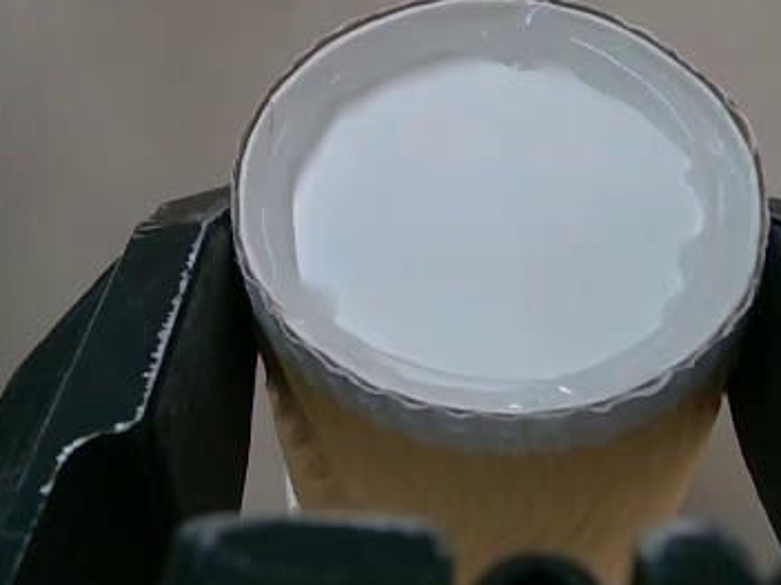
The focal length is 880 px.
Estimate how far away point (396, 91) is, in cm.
9.6
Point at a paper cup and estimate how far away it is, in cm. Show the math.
Location: (500, 211)
Edge pixels: (234, 206), (729, 362)
Size in pixels = √((729 - 234)² + (362 - 206)²) = 519 px
Physical size ≈ 4.8 cm
Distance from the camera = focal length · physical size / size in pixels = 880 · 4.8 / 519 = 8.1 cm
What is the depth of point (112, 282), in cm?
7.4
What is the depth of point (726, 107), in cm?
9.1
